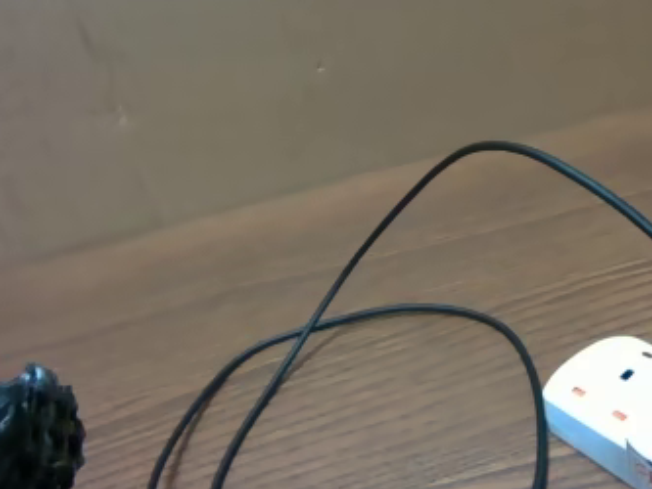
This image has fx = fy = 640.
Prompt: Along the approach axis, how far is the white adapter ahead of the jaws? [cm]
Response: 15.2 cm

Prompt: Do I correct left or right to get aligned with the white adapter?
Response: right

